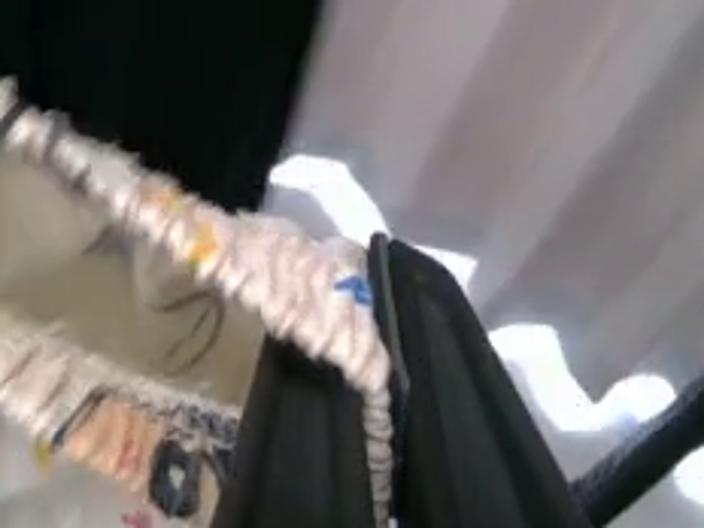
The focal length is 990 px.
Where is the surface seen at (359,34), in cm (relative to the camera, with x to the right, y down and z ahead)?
(0.5, -30.2, 130.8)

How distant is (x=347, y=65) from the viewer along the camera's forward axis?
52.72 inches

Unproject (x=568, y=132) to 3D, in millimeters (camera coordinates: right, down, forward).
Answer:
(251, -156, 1184)

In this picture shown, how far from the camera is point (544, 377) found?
137.6 cm

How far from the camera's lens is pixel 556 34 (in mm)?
1147

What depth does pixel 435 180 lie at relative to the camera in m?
1.325

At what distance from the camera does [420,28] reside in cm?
124.0

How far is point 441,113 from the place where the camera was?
1.260 metres

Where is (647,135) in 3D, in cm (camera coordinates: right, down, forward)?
(32.9, -14.5, 113.8)

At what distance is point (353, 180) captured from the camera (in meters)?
1.434

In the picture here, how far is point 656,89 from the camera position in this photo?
1.102m

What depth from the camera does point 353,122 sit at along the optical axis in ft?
4.509
